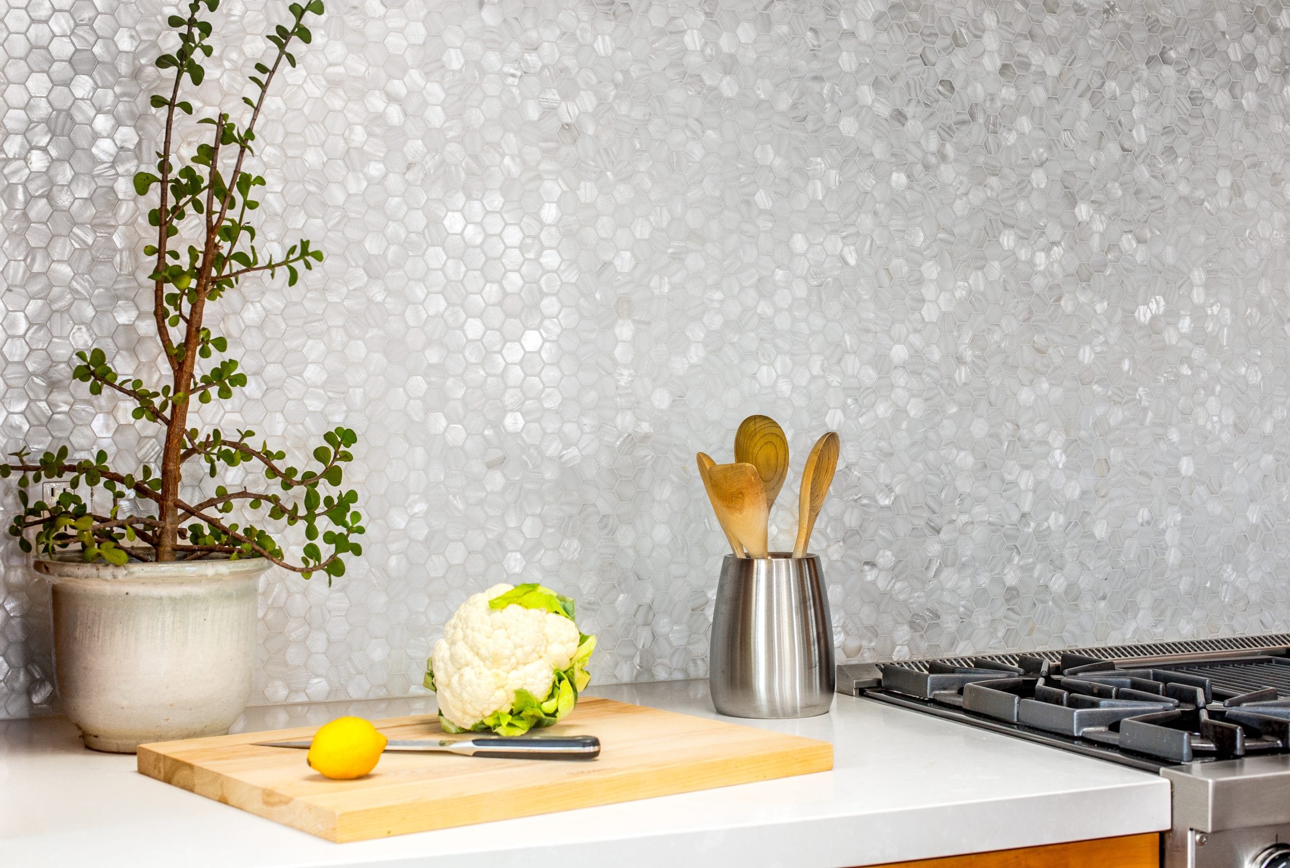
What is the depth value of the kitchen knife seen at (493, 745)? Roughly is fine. around 1.8 m
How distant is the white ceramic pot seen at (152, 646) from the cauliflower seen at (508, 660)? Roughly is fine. around 0.3 m
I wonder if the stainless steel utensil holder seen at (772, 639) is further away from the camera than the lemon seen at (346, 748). yep
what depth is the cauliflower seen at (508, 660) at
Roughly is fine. around 1.9 m
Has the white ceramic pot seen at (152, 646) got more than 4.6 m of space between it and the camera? nope
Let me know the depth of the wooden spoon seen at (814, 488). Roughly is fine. around 2.2 m
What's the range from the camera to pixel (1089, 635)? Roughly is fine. around 2.6 m
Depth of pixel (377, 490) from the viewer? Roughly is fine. around 2.2 m
